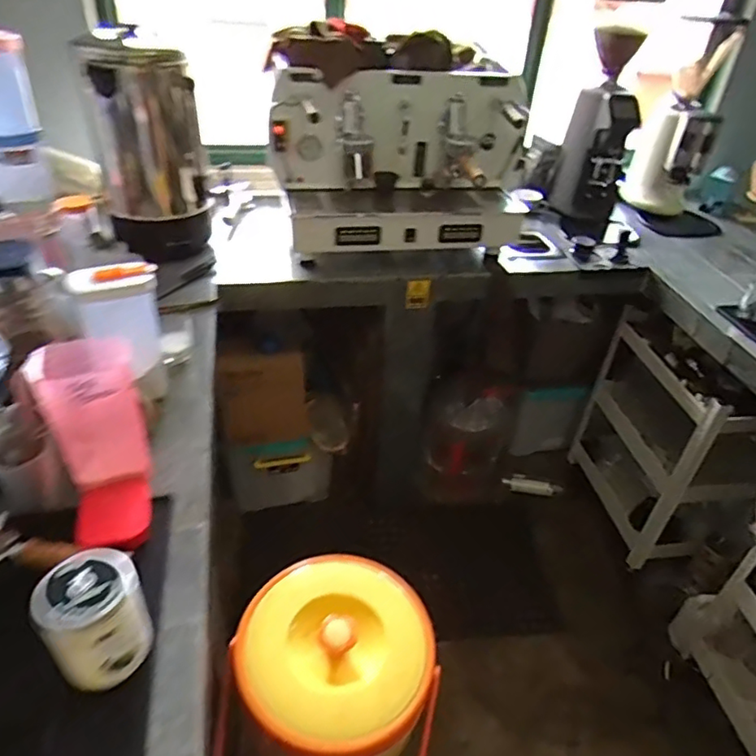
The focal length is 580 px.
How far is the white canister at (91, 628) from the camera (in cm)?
65.0
